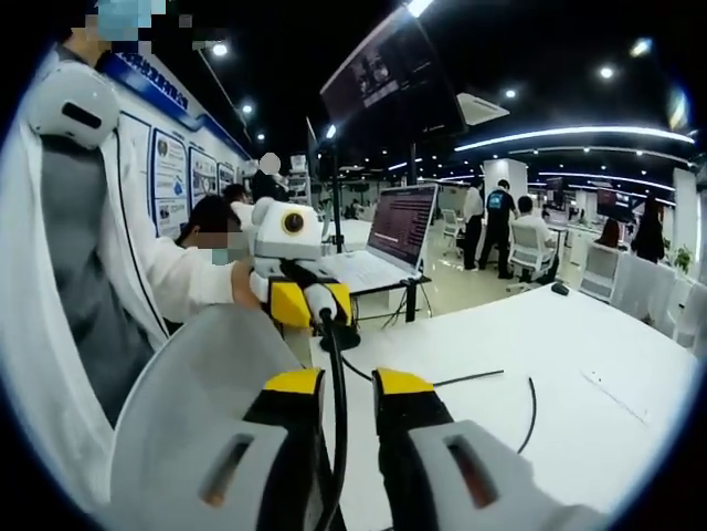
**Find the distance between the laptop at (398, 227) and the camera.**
Approx. 69.9 centimetres.

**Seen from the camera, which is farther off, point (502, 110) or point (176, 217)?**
Point (502, 110).

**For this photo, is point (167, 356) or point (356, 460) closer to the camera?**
Point (167, 356).

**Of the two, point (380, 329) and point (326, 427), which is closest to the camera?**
Point (326, 427).

